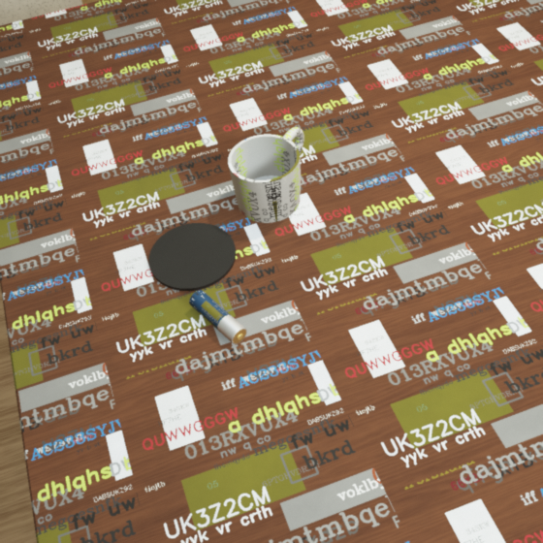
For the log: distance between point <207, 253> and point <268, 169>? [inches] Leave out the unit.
5.0
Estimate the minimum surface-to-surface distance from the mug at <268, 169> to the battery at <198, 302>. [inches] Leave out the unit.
4.4
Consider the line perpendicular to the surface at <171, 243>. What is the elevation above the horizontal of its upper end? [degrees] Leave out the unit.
90
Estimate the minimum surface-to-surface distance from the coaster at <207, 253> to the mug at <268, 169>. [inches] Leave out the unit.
1.2
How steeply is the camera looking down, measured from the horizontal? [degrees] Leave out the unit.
50
